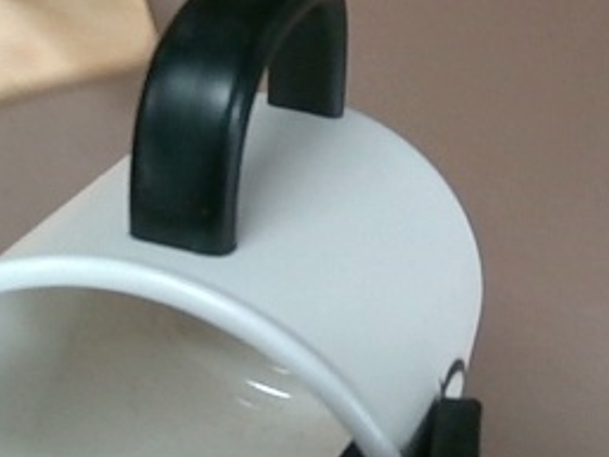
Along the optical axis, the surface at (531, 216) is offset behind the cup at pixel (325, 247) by 0.359 meters.
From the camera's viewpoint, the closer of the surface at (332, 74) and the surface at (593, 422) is the surface at (332, 74).
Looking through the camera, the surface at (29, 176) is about 0.482 meters away.
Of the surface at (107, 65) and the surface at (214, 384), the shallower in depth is the surface at (214, 384).
